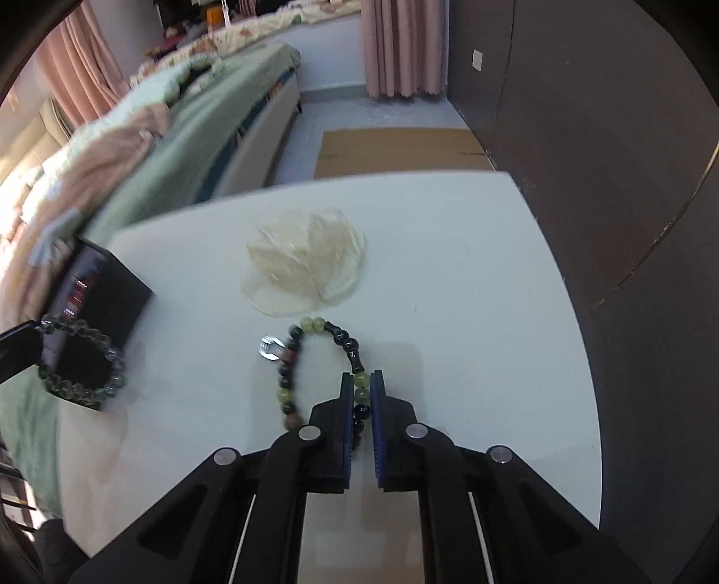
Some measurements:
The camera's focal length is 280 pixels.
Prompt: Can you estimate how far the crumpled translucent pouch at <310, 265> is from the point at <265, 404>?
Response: 8.0 cm

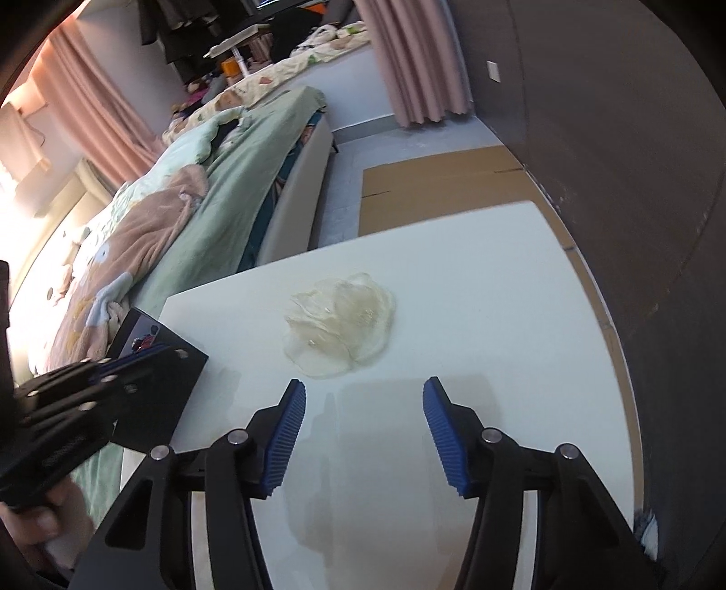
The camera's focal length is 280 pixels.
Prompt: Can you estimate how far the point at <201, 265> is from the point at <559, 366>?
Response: 48.7 cm

